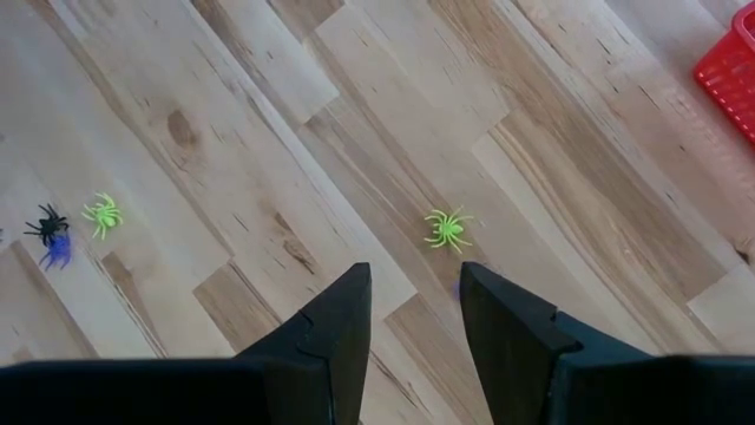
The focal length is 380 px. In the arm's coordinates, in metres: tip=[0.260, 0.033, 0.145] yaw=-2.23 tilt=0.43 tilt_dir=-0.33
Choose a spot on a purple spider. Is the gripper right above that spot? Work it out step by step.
Purple spider: at (59, 249)
Spot straight below the gripper: (433, 250)
Error right in the picture ~ -0.286 m
Error up in the picture ~ -0.003 m
Picture right, in the arm's axes = (cos(yaw), sin(yaw)) = (cos(-2.23), sin(-2.23)) = (-0.612, -0.790)
Picture up, in the arm's axes = (-sin(yaw), cos(yaw)) = (0.790, -0.612)
Move = error right * picture right + error up * picture up = -0.286 * (-0.612, -0.790) + (-0.003) * (0.790, -0.612) = (0.173, 0.228) m
Goal = tip + move = (0.260, 0.033) + (0.173, 0.228) = (0.433, 0.261) m
Distance to move = sqrt(0.173**2 + 0.228**2) = 0.286 m
Lined up (within 0.02 m)? 0.286 >= 0.02, so no
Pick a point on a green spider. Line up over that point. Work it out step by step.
Green spider: at (103, 214)
Spot straight below the gripper: (433, 250)
Error right in the picture ~ -0.251 m
Error up in the picture ~ 0.025 m
Picture right, in the arm's axes = (cos(yaw), sin(yaw)) = (cos(-2.23), sin(-2.23)) = (-0.612, -0.790)
Picture up, in the arm's axes = (-sin(yaw), cos(yaw)) = (0.790, -0.612)
Move = error right * picture right + error up * picture up = -0.251 * (-0.612, -0.790) + 0.025 * (0.790, -0.612) = (0.173, 0.183) m
Goal = tip + move = (0.260, 0.033) + (0.173, 0.183) = (0.433, 0.216) m
Distance to move = sqrt(0.173**2 + 0.183**2) = 0.252 m
Already lined up (within 0.02 m)? 0.252 >= 0.02, so no
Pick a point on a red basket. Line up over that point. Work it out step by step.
Red basket: at (724, 70)
Spot straight below the gripper: (433, 250)
Error right in the picture ~ 0.171 m
Error up in the picture ~ 0.109 m
Picture right, in the arm's axes = (cos(yaw), sin(yaw)) = (cos(-2.23), sin(-2.23)) = (-0.612, -0.790)
Picture up, in the arm's axes = (-sin(yaw), cos(yaw)) = (0.790, -0.612)
Move = error right * picture right + error up * picture up = 0.171 * (-0.612, -0.790) + 0.109 * (0.790, -0.612) = (-0.019, -0.202) m
Goal = tip + move = (0.260, 0.033) + (-0.019, -0.202) = (0.241, -0.169) m
Distance to move = sqrt((-0.019)**2 + (-0.202)**2) = 0.203 m
Already lined up (within 0.02 m)? 0.203 >= 0.02, so no
